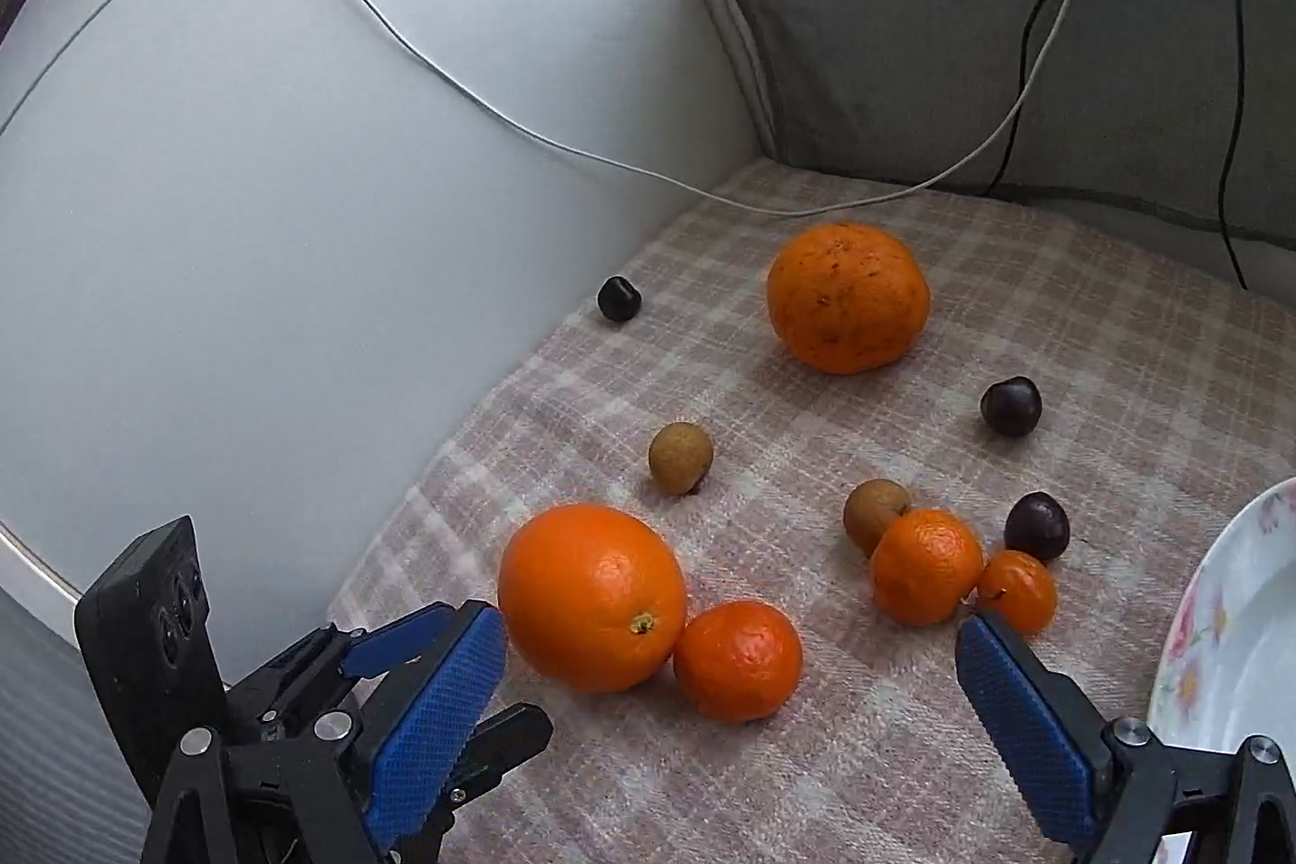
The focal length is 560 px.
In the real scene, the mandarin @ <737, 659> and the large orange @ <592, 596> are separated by 4.6 cm, point to point.
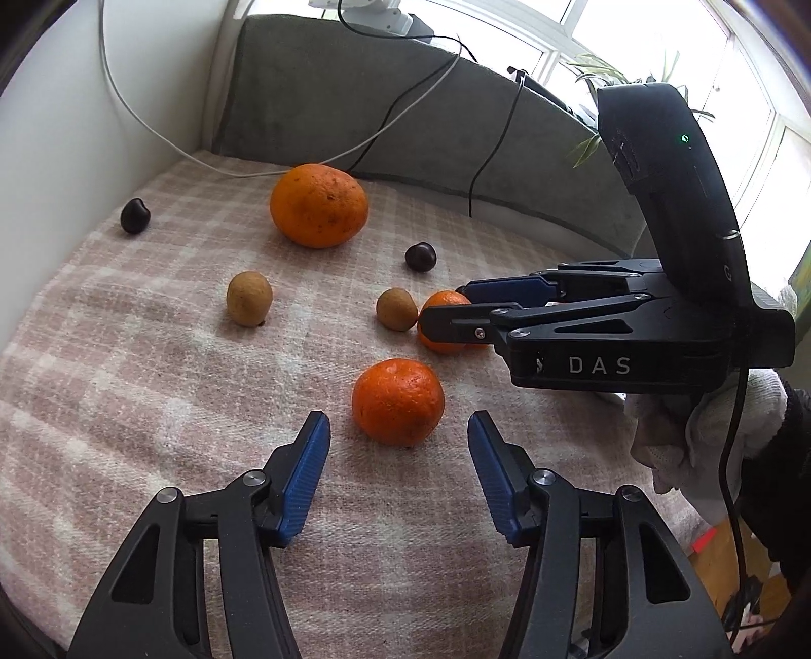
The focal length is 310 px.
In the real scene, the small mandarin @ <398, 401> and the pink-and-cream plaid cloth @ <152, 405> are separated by 11.1 cm, point to point.
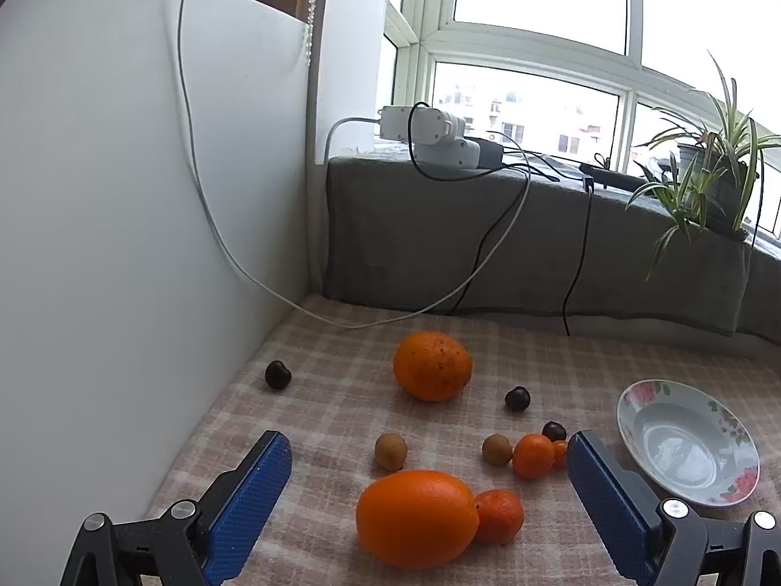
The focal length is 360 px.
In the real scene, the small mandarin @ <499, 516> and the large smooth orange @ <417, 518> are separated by 6.2 cm, point to point.
